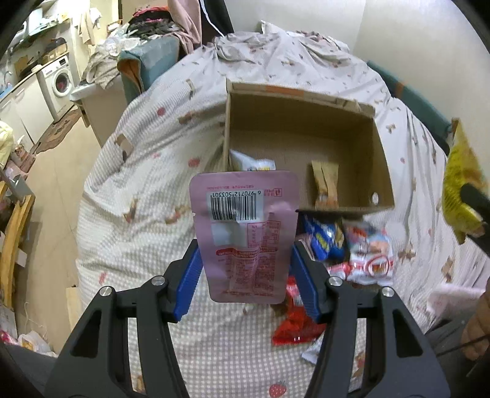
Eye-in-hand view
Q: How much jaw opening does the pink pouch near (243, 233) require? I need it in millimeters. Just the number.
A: 56
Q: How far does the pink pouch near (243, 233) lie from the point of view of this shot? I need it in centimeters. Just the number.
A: 10.2
